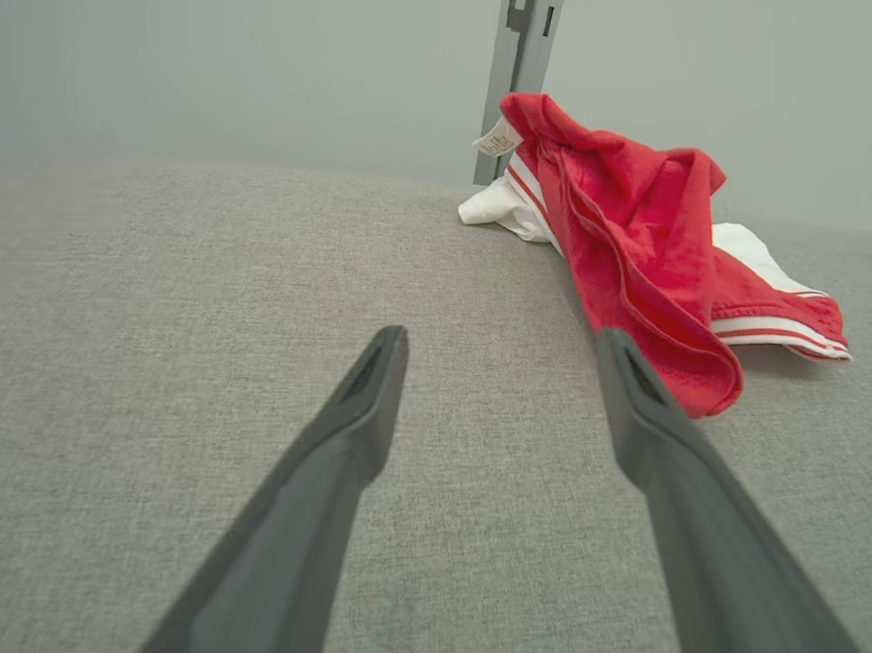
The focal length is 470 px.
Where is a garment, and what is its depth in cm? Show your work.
Location: (682, 282)
Endpoints: (584, 308), (709, 200)
Size in the image = √((709 − 584)² + (308 − 200)²) = 165 px
Actual size ≈ 8.7 cm
Distance = focal length × actual size ÷ size in the image = 470 × 8.7 ÷ 165 = 24.8 cm
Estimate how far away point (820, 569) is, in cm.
18.6
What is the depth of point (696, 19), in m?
0.647
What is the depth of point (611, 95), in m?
0.691
